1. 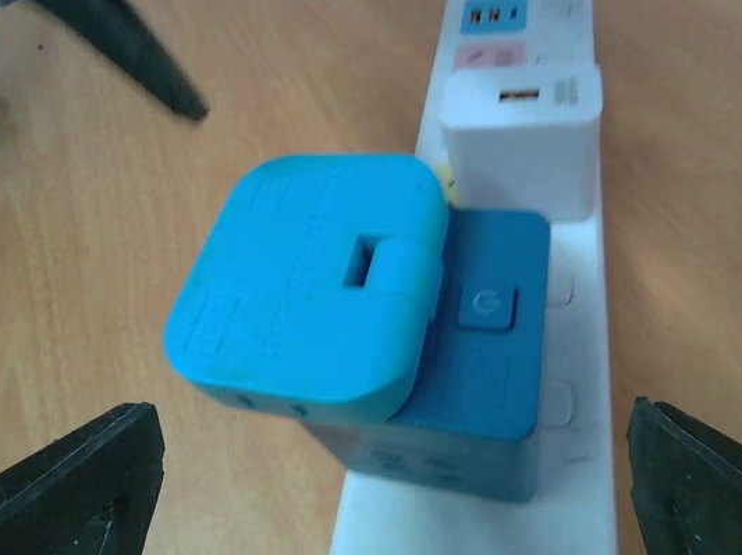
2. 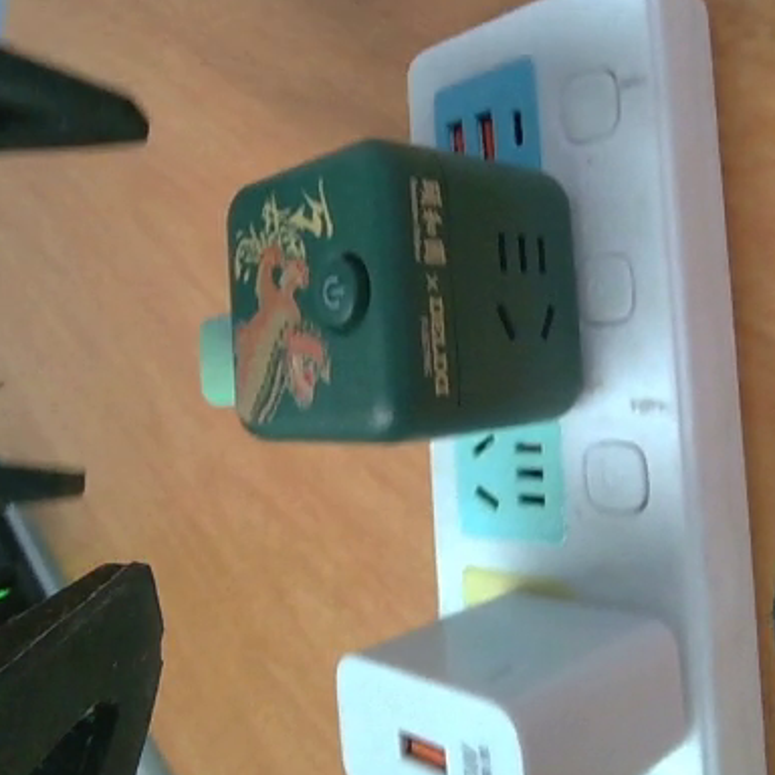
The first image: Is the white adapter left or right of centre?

right

